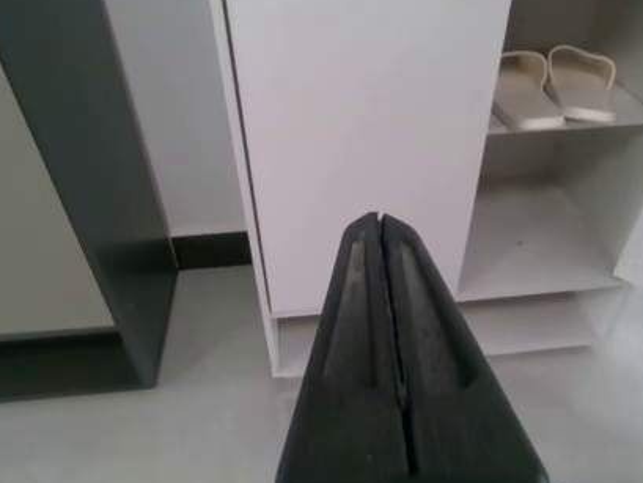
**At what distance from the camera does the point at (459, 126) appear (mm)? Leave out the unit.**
515

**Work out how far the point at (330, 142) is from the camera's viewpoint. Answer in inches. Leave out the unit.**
20.4

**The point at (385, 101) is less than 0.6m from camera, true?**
Yes

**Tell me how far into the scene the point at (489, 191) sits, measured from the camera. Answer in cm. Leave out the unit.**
81.3

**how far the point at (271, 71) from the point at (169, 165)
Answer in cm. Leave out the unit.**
40.1

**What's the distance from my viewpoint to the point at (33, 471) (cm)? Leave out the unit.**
66.3

